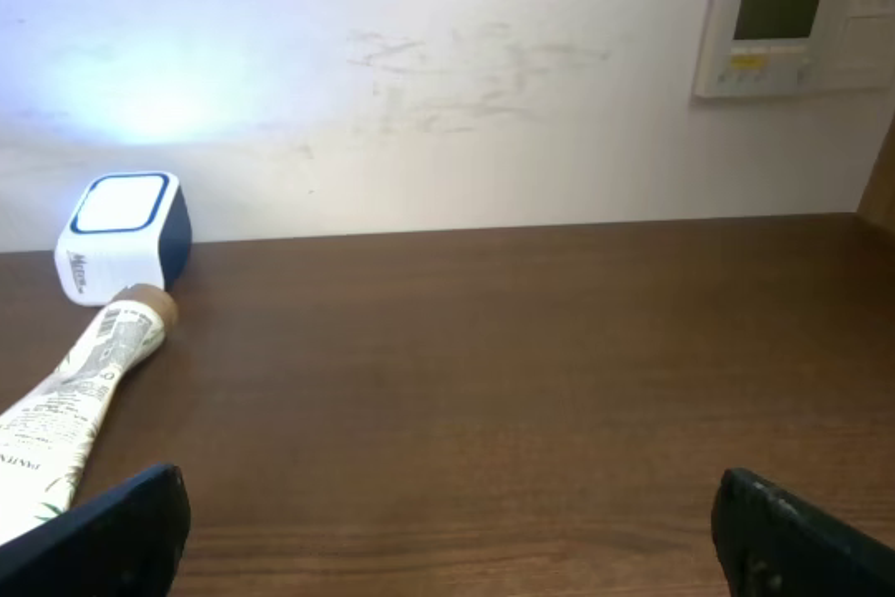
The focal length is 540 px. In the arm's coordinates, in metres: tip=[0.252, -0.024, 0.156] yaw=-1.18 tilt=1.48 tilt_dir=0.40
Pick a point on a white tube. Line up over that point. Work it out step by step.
White tube: at (0, 486)
Going straight down, the gripper lands: below the image
Gap right in the image: about -0.242 m
Gap up in the image: about 0.128 m
Image right, in the arm's axes = (cos(yaw), sin(yaw)) = (cos(-1.18), sin(-1.18)) = (0.381, -0.925)
Image up, in the arm's axes = (-sin(yaw), cos(yaw)) = (0.925, 0.381)
Move = gap right * image right + gap up * image up = -0.242 * (0.381, -0.925) + 0.128 * (0.925, 0.381) = (0.026, 0.273) m
Goal = tip + move = (0.252, -0.024) + (0.026, 0.273) = (0.278, 0.249) m
Distance to move = sqrt(0.026^2 + 0.273^2) = 0.274 m
Already lined up (within 0.02 m)? 0.274 >= 0.02, so no
